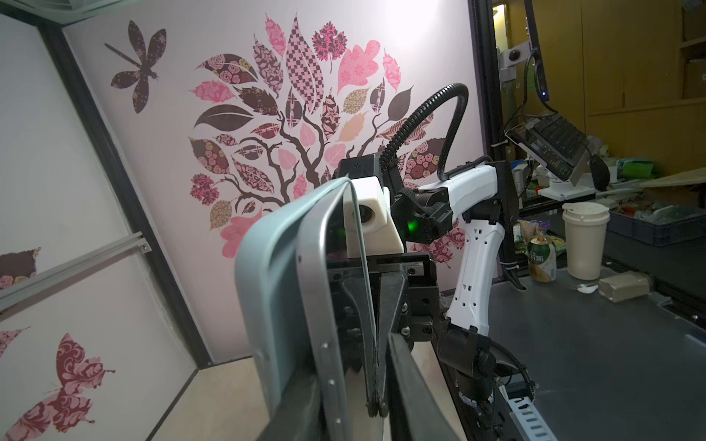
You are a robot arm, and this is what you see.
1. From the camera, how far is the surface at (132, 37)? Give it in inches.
It's roughly 25 inches from the lens.
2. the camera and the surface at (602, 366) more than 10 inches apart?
Yes
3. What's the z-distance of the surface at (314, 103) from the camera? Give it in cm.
It's 66 centimeters away.
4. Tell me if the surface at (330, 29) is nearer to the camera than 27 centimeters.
No
